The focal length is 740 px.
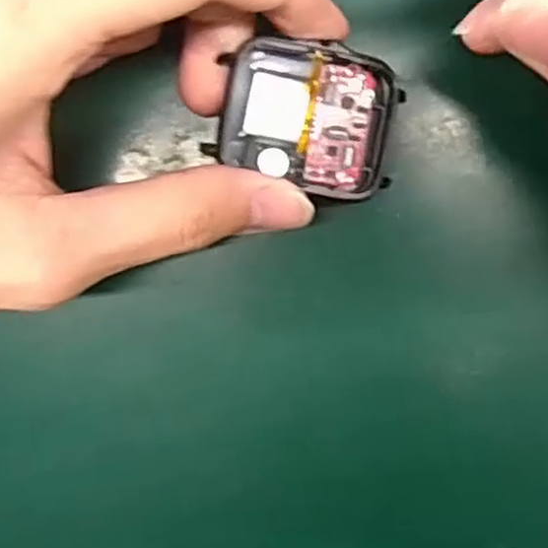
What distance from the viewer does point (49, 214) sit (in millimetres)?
158

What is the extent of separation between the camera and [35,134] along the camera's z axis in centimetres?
15.4

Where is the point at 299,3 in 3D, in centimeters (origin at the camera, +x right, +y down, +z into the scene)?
(0.5, -6.3, 17.1)

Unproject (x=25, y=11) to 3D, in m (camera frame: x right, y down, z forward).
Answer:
(-0.046, -0.049, 0.130)

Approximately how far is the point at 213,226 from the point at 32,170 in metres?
0.044

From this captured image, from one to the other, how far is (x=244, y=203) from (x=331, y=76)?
0.137 feet

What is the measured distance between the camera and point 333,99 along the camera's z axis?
0.192 meters

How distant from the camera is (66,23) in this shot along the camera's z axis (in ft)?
0.444

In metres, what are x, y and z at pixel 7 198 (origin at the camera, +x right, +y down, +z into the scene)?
(-0.057, -0.016, 0.153)

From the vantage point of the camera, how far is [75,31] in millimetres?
137

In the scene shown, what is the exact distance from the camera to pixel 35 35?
132 millimetres

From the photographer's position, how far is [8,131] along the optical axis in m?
0.143

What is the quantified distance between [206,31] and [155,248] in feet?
0.189

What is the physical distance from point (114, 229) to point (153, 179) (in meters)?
0.015

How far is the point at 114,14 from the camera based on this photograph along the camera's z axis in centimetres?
14.1

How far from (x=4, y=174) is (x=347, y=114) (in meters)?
0.088

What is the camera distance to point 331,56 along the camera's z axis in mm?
188
